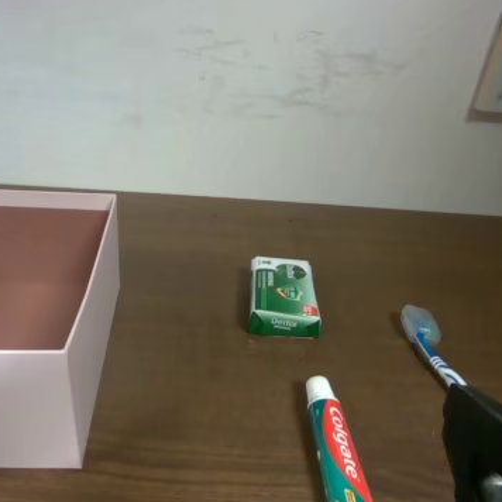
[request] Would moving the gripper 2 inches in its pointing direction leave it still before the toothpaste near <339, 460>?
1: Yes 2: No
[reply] 1
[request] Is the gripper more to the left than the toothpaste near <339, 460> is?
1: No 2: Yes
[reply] 2
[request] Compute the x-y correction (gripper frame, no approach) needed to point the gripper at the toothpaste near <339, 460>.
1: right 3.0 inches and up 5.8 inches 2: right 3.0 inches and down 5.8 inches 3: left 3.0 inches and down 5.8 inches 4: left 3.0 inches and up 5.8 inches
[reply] 2
